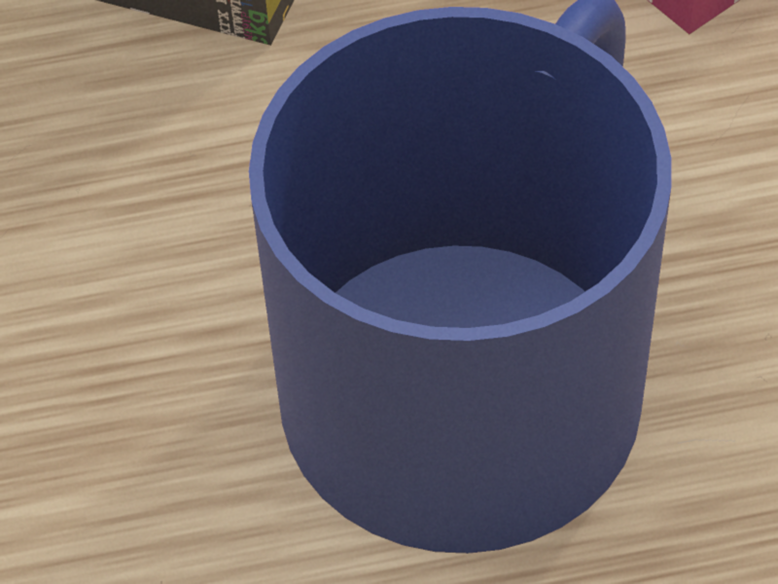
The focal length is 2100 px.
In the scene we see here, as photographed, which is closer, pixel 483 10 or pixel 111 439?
pixel 483 10

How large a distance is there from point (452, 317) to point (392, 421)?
0.266ft

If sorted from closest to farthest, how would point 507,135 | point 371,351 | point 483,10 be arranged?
point 371,351
point 483,10
point 507,135

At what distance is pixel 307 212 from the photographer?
493 mm

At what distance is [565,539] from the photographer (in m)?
0.493

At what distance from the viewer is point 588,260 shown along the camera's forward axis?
20.33 inches

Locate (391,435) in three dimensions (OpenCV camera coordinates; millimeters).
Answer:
(1, 31, 453)

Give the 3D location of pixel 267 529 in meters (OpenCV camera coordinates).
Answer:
(-0.029, 0.056, 0.497)

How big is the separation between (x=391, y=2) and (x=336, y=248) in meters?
0.104

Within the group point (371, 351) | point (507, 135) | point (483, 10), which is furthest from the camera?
point (507, 135)

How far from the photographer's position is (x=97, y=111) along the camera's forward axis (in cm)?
57.2

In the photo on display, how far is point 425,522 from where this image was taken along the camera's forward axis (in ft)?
1.579

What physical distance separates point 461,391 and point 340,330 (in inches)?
1.11

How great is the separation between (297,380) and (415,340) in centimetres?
5.4

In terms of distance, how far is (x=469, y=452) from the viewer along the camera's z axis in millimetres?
453

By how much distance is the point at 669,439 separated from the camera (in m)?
0.508

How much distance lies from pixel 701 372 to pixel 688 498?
0.036 metres

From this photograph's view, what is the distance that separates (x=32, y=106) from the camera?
573 mm

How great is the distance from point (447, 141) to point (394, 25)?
0.045m

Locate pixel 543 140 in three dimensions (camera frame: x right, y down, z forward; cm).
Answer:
(3.6, -3.6, 49.4)

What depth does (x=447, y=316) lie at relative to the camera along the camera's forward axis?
525mm

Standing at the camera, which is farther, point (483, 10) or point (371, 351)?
point (483, 10)
